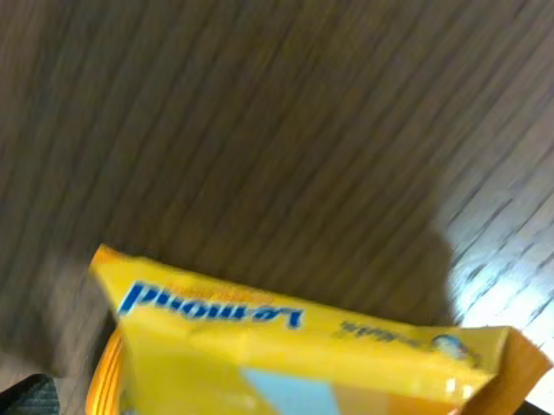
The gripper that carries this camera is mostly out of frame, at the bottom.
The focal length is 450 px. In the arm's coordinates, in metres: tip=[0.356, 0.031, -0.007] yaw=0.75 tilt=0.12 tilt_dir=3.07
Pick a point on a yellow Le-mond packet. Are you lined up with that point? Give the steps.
Yellow Le-mond packet: pixel (270, 393)
Where the gripper would land: (245, 409)
Offset right in the image ≈ 0.006 m
Offset up in the image ≈ 0.019 m
Image right, in the arm's axes = (cos(yaw), sin(yaw)) = (cos(0.75), sin(0.75)) = (0.732, 0.682)
Image up, in the arm's axes = (-sin(yaw), cos(yaw)) = (-0.682, 0.732)
Move = offset right × image right + offset up × image up = 0.006 × (0.732, 0.682) + 0.019 × (-0.682, 0.732) = (-0.009, 0.018) m
Target = tip + move = (0.356, 0.031) + (-0.009, 0.018) = (0.347, 0.049) m
Length of the move = √((-0.009)² + 0.018²) = 0.02012 m
Lined up (within 0.02 m)? 0.02012 ≥ 0.02, so no
